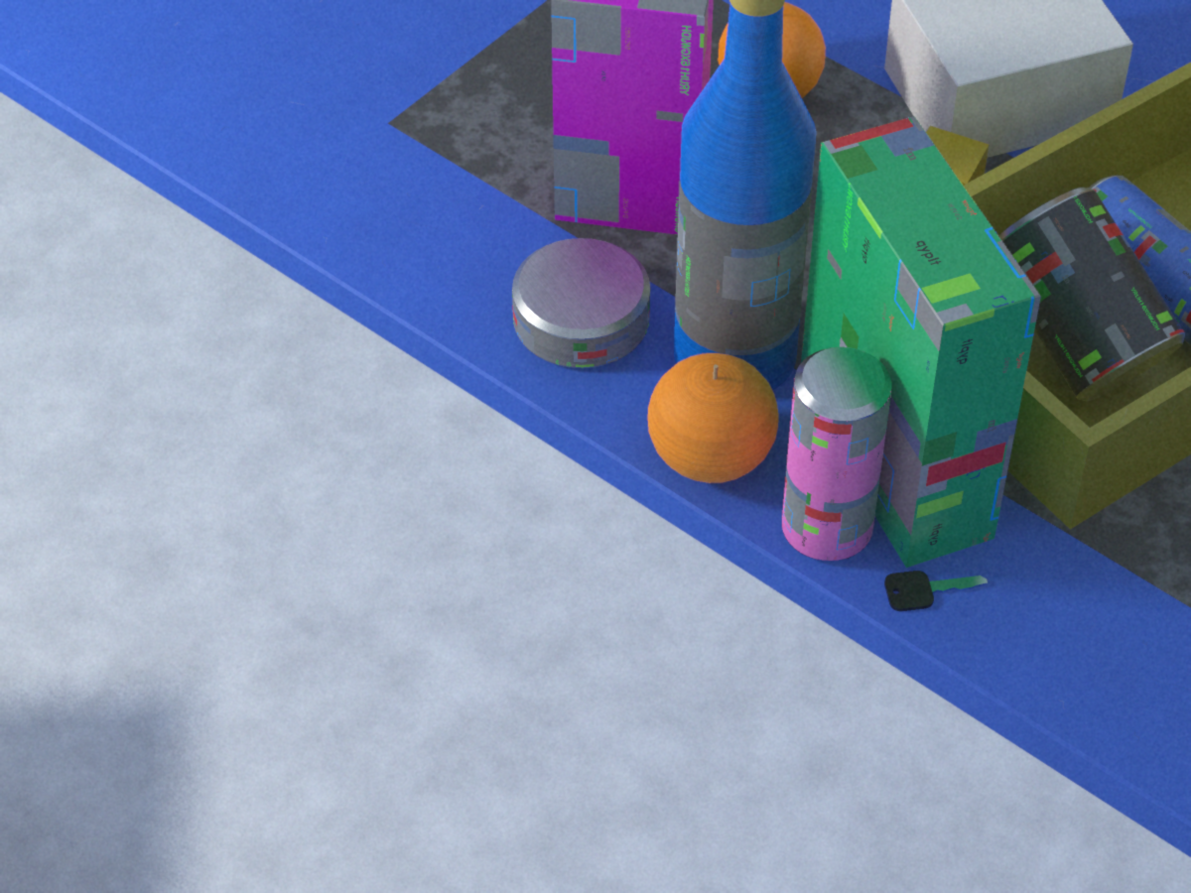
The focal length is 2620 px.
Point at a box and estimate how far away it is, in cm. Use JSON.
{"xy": [926, 327], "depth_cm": 137.7}
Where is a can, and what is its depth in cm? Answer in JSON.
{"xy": [581, 303], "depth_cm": 160.1}
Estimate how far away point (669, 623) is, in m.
2.611
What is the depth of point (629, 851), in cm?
244.2
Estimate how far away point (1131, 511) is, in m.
1.542
